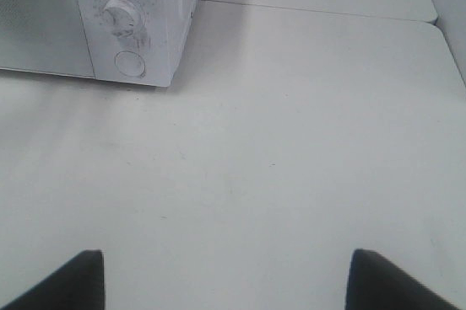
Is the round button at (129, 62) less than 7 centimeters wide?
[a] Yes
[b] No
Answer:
a
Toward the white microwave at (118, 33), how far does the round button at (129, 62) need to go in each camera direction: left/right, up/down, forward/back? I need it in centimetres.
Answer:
left 0.0 centimeters, up 1.9 centimeters and back 4.8 centimeters
